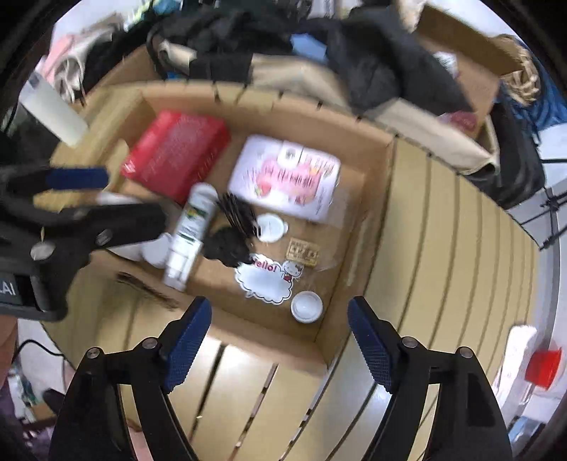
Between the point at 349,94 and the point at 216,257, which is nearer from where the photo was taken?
the point at 216,257

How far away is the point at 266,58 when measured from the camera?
0.275 m

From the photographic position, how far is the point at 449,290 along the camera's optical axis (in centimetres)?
20.8

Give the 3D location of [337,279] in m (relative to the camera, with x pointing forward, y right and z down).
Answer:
(0.211, 0.059, 0.040)

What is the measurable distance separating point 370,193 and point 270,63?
28.4 cm

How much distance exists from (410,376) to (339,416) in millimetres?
204

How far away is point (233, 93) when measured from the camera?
0.199 meters

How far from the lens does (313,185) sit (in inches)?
8.50

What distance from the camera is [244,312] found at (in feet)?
0.684

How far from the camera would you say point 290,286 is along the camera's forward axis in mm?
211

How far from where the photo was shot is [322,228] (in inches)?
8.75

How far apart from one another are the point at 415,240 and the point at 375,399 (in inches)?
7.69

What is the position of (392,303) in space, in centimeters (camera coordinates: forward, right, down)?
(20.9, 12.4, 7.0)

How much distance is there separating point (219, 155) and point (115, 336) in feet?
0.884

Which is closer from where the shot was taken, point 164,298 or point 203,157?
point 164,298

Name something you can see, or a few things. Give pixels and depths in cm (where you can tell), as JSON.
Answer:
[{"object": "black cord", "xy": [230, 230]}, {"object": "box", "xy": [358, 220], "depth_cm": 21.5}]

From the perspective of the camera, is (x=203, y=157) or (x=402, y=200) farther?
(x=402, y=200)

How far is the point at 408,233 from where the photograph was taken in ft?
0.739
